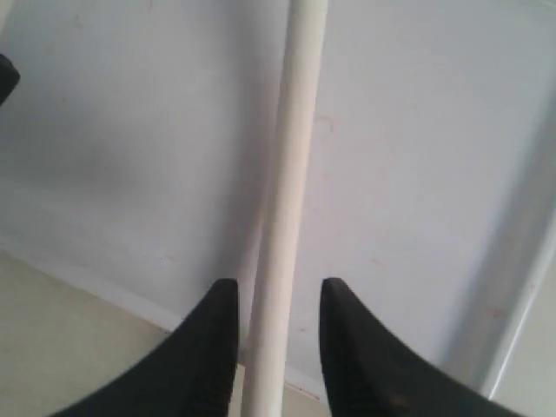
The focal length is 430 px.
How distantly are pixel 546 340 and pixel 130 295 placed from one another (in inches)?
7.14

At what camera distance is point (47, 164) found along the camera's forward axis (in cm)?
18.9

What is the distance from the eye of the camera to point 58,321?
0.19 m

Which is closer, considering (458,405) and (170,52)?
(458,405)

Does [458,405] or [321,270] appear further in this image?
[321,270]

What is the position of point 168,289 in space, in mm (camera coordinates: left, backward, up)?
(46, -185, -42)

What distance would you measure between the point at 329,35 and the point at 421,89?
0.05 metres

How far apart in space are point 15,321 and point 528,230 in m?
0.23

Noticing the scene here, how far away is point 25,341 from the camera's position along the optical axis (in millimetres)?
186

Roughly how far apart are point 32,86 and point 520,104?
21.6cm

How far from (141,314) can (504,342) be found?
158 mm

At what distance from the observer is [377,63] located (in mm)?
193

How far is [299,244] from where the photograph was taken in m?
0.19

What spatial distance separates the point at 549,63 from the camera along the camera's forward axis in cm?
19.2

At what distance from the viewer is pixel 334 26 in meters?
0.19

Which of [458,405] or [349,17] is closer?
[458,405]

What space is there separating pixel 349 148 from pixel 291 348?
3.55 inches

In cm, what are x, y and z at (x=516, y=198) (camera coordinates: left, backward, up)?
(-10.5, -19.0, -0.3)

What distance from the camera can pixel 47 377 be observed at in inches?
7.28

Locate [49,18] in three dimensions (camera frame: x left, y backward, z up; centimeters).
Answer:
(10.1, -19.3, 7.7)

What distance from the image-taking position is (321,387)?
0.606 ft
